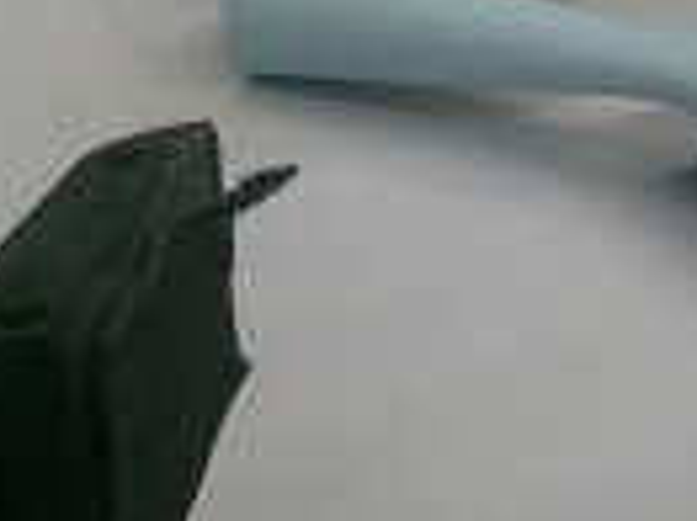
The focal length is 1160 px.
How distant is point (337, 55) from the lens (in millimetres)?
255

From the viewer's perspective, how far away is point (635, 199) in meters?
0.25

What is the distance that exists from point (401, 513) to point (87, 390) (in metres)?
0.11

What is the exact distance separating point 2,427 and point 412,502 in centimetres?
11.7

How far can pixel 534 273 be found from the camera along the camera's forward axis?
0.752 feet

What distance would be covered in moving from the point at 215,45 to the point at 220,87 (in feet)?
0.06

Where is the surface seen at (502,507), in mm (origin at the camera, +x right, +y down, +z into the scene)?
(26, 40, 186)

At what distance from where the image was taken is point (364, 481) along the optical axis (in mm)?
190

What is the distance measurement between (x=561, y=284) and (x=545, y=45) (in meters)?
0.05

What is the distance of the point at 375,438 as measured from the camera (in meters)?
0.20

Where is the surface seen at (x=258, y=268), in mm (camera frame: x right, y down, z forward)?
(-16, 2, 226)

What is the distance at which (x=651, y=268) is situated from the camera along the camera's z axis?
23.2 cm

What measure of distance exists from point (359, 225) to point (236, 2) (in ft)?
0.19

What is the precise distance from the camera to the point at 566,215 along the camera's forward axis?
0.800 ft

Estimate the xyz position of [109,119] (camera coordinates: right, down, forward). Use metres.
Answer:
(-0.051, -0.030, 0.259)

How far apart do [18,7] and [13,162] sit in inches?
2.39

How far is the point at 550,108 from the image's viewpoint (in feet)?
0.90

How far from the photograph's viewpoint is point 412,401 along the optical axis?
20.3cm
